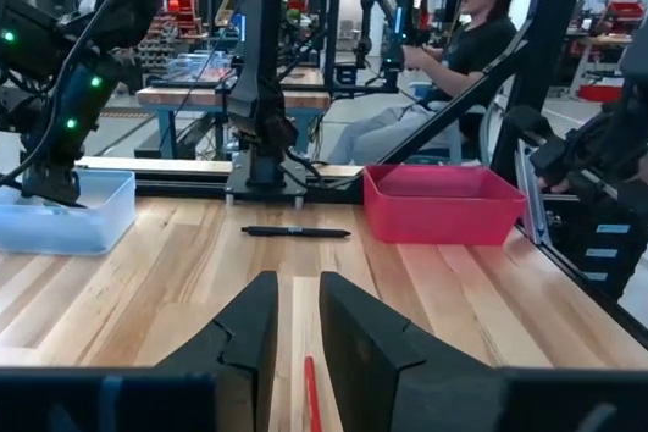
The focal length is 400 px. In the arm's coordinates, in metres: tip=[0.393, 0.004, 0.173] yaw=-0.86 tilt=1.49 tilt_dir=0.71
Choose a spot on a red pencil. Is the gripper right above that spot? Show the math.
Red pencil: at (313, 406)
Spot straight below the gripper: below the picture
Gap right in the picture ≈ 0.024 m
Gap up in the picture ≈ 0.119 m
Picture right, in the arm's axes = (cos(yaw), sin(yaw)) = (cos(-0.86), sin(-0.86)) = (0.652, -0.758)
Picture up, in the arm's axes = (-sin(yaw), cos(yaw)) = (0.758, 0.652)
Move = gap right * picture right + gap up * picture up = 0.024 * (0.652, -0.758) + 0.119 * (0.758, 0.652) = (0.106, 0.059) m
New position = tip + move = (0.393, 0.004) + (0.106, 0.059) = (0.499, 0.063) m
Length of the move = sqrt(0.106^2 + 0.059^2) = 0.121 m
Lined up (within 0.02 m)? 0.121 >= 0.02, so no
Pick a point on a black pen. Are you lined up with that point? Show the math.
Black pen: at (259, 231)
Spot straight below the gripper: below the picture
Gap right in the picture ≈ -0.022 m
Gap up in the picture ≈ 0.390 m
Picture right, in the arm's axes = (cos(yaw), sin(yaw)) = (cos(-0.86), sin(-0.86)) = (0.652, -0.758)
Picture up, in the arm's axes = (-sin(yaw), cos(yaw)) = (0.758, 0.652)
Move = gap right * picture right + gap up * picture up = -0.022 * (0.652, -0.758) + 0.390 * (0.758, 0.652) = (0.281, 0.271) m
New position = tip + move = (0.393, 0.004) + (0.281, 0.271) = (0.674, 0.275) m
Length of the move = sqrt(0.281^2 + 0.271^2) = 0.390 m
Lined up (within 0.02 m)? 0.390 >= 0.02, so no
